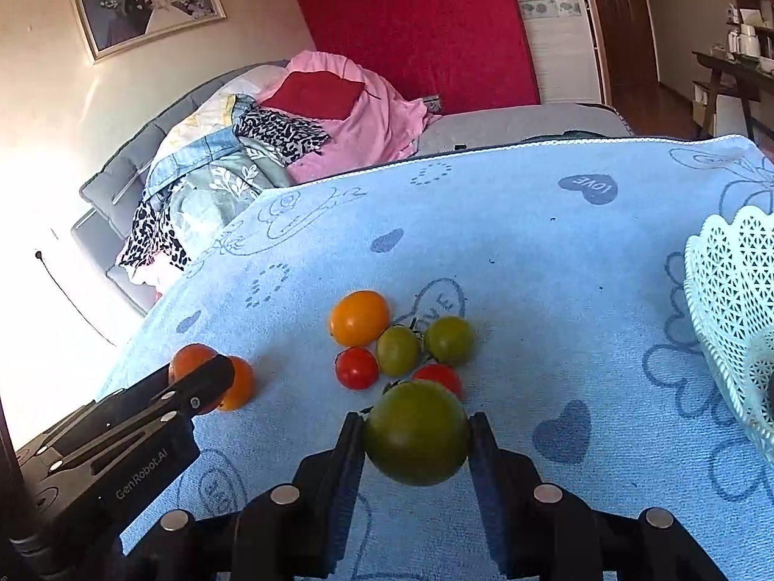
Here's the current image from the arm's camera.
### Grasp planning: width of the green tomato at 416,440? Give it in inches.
1.3 inches, roughly.

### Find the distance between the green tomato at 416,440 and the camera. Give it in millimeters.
It's about 108 millimeters away.

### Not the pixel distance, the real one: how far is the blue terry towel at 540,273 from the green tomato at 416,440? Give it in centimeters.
Best guess: 20.0 centimeters.

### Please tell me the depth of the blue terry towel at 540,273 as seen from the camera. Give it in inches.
Somewhere near 10.5 inches.

